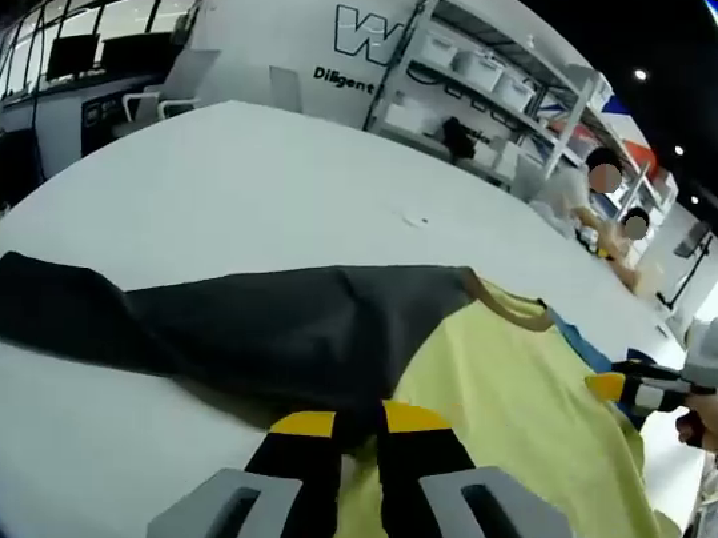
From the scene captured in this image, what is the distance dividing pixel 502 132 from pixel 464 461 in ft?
10.054

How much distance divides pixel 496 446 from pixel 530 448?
0.105 ft

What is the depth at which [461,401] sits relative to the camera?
0.479ft

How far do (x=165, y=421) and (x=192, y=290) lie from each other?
3.00 inches

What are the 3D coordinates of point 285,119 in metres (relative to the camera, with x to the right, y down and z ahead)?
(-0.190, -0.390, 0.645)

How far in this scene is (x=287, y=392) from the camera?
0.384ft

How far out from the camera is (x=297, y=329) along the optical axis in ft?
0.481

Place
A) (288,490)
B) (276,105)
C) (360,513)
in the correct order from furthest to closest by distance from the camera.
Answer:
(276,105) → (360,513) → (288,490)

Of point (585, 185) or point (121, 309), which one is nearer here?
point (121, 309)

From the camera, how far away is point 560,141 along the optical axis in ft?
5.789

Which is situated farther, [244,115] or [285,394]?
[244,115]

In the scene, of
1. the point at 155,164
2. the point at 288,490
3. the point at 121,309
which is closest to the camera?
the point at 288,490

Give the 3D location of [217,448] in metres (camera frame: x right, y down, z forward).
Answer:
(-0.060, 0.075, 0.091)

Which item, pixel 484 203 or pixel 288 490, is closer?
pixel 288 490

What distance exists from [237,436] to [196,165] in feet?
0.998

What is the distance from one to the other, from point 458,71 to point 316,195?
6.664 ft

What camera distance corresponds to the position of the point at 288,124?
593 mm

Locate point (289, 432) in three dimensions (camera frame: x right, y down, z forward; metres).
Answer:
(-0.024, 0.056, 0.084)

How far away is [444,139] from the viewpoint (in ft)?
6.565

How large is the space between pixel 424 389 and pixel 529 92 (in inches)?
96.37

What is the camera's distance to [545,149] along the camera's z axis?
241.1 centimetres

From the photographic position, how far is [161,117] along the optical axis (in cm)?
101.9

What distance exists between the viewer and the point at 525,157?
1.958 meters
